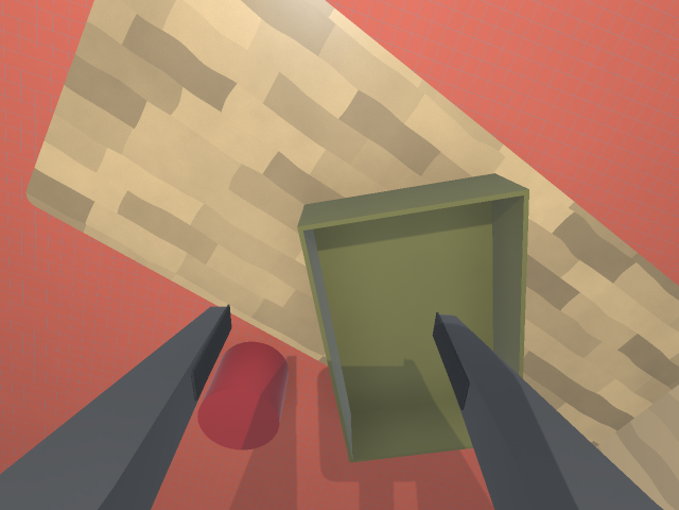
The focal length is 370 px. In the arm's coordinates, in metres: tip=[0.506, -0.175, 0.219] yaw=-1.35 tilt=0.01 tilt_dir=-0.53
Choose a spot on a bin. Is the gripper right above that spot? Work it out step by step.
Bin: pixel (403, 298)
Where the gripper would land: (336, 195)
Offset right in the image ~ 0.056 m
Offset up in the image ~ -0.080 m
Image right, in the arm's axes = (cos(yaw), sin(yaw)) = (cos(-1.35), sin(-1.35)) = (0.219, -0.976)
Image up, in the arm's axes = (-sin(yaw), cos(yaw)) = (0.976, 0.219)
Move = offset right * image right + offset up * image up = 0.056 * (0.219, -0.976) + (-0.080) * (0.976, 0.219) = (-0.066, -0.072) m
Target = tip + move = (0.506, -0.175) + (-0.066, -0.072) = (0.440, -0.247) m
Length of the move = sqrt((-0.066)**2 + (-0.072)**2) = 0.098 m
Lined up (within 0.02 m)? 0.098 >= 0.02, so no
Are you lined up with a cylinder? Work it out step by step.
Cylinder: pixel (245, 396)
Where the gripper would land: (336, 195)
Offset right in the image ~ -0.060 m
Offset up in the image ~ -0.135 m
Image right, in the arm's axes = (cos(yaw), sin(yaw)) = (cos(-1.35), sin(-1.35)) = (0.219, -0.976)
Image up, in the arm's axes = (-sin(yaw), cos(yaw)) = (0.976, 0.219)
Move = offset right * image right + offset up * image up = -0.060 * (0.219, -0.976) + (-0.135) * (0.976, 0.219) = (-0.145, 0.029) m
Target = tip + move = (0.506, -0.175) + (-0.145, 0.029) = (0.361, -0.146) m
Length of the move = sqrt((-0.145)**2 + 0.029**2) = 0.148 m
Lined up (within 0.02 m)? 0.148 >= 0.02, so no
